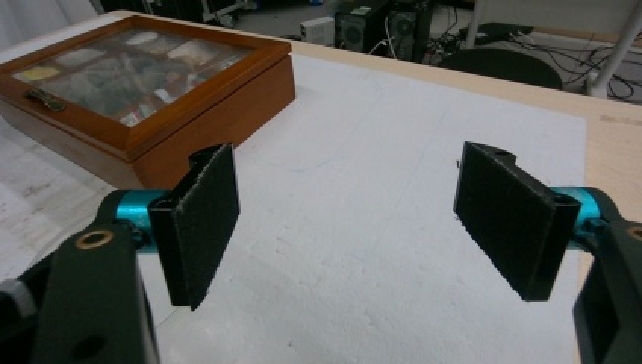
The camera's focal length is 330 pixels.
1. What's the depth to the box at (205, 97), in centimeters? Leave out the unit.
26.9
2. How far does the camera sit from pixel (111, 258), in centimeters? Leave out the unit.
6.2
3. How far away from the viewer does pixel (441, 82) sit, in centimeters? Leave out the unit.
41.4
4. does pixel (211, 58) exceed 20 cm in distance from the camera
yes
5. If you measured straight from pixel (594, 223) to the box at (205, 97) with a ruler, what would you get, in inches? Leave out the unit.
10.3
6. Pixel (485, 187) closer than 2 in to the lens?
no
